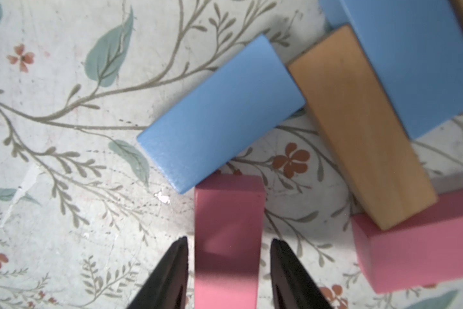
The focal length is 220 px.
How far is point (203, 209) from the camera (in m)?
0.09
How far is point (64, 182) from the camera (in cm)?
10.5
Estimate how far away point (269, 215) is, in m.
0.11
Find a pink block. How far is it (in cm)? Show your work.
Pixel: (229, 197)
Endpoints: (195, 244), (260, 247)
Size in pixels = sqrt((260 - 195)**2 + (247 - 244)**2) = 65 px
Actual size ~ 2.8 cm
Distance from the camera = focal length * actual size / size in pixels = 220 * 2.8 / 65 = 9.5 cm
